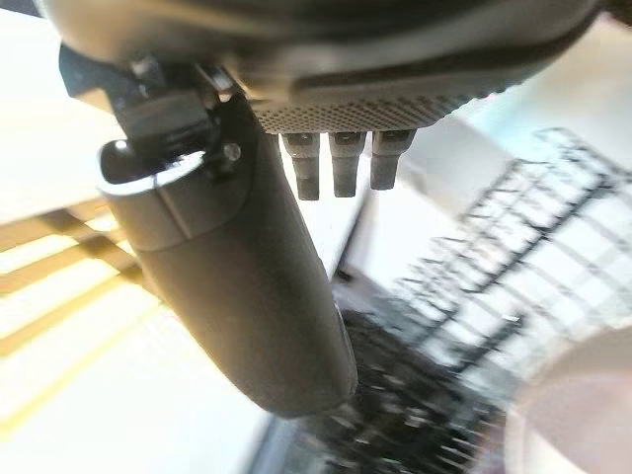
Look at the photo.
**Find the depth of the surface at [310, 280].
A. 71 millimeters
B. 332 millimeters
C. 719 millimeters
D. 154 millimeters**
A

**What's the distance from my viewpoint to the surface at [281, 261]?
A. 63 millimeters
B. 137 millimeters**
A

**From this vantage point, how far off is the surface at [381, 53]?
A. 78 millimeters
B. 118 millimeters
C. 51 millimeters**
C

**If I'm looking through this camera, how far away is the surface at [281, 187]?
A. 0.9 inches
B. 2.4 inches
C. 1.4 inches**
B

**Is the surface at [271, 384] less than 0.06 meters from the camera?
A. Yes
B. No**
B

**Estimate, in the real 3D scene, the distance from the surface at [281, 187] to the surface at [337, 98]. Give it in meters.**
0.025 meters.

